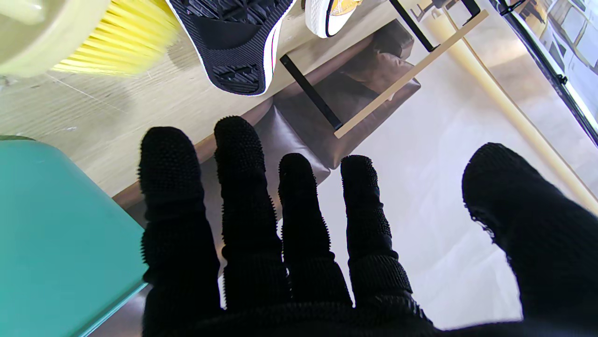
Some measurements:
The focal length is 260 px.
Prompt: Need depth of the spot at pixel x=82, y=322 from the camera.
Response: I'd say 13.9 cm.

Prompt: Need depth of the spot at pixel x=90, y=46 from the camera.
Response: I'd say 14.4 cm.

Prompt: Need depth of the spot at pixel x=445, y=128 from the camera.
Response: I'd say 72.9 cm.

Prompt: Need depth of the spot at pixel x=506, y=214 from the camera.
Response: I'd say 6.4 cm.

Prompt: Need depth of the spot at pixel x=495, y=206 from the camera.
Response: I'd say 6.6 cm.

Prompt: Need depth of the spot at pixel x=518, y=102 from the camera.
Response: I'd say 84.5 cm.

